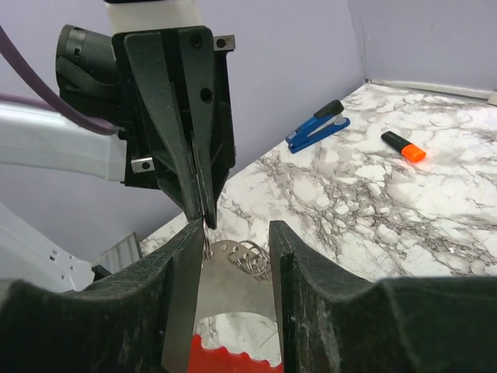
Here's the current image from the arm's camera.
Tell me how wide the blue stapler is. Around 5.5 centimeters.
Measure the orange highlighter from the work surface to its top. Around 1.8 centimeters.
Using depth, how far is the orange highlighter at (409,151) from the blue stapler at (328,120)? Around 20.1 centimeters.
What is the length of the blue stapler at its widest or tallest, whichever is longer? Around 13.7 centimeters.
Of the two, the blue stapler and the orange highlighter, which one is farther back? The blue stapler.
